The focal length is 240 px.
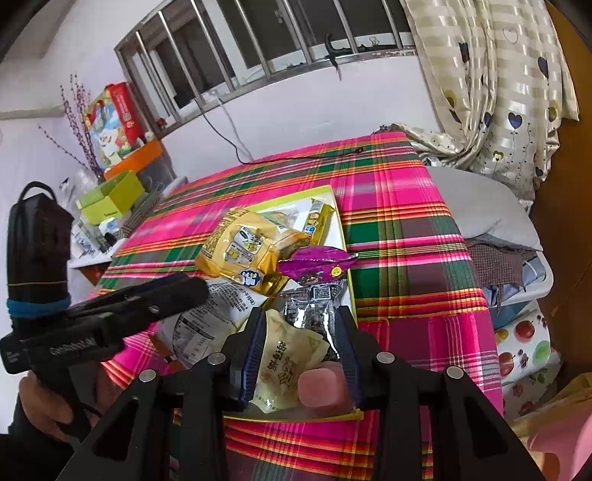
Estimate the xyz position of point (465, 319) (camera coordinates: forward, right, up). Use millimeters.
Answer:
(151, 142, -64)

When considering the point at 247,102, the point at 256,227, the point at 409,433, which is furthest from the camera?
the point at 247,102

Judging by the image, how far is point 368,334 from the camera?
0.093m

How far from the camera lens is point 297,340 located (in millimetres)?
163

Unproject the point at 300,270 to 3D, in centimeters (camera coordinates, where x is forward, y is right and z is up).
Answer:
(19.0, 0.3, -2.4)

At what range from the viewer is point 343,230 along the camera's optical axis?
0.954 feet

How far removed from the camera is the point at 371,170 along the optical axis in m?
0.389

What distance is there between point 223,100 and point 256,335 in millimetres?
844

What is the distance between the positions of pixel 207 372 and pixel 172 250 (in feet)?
1.322

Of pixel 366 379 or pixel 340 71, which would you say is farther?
pixel 340 71

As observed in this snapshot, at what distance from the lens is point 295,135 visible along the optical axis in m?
0.737

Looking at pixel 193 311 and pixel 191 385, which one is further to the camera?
pixel 193 311

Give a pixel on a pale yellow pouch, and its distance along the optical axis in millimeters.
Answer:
(288,359), 153 millimeters

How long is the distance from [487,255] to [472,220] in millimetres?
98

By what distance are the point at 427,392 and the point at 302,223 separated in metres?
0.279

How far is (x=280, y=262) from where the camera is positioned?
0.611 feet

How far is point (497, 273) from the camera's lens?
1.288ft

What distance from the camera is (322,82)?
601 mm
